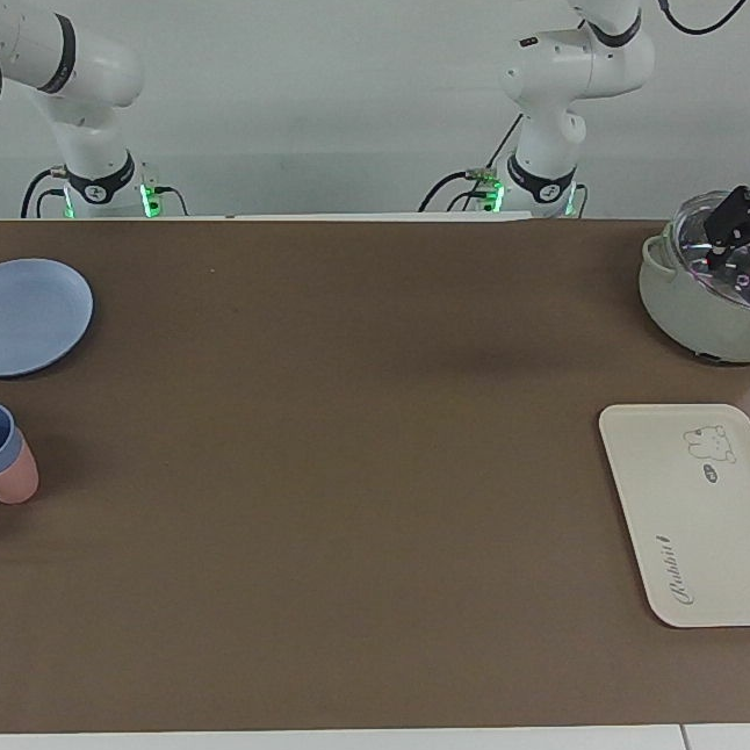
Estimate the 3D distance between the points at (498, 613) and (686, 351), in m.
0.514
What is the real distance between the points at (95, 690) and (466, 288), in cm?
78.0
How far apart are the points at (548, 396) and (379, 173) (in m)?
1.083
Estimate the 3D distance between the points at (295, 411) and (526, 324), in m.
0.396
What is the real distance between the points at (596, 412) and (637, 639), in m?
0.311
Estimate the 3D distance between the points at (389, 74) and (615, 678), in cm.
139.5
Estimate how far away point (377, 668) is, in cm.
82.4
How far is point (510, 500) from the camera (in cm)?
94.7
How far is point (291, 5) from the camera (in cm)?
156.4
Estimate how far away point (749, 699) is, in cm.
80.9
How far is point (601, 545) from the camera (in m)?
0.913
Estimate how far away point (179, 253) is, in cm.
120.2
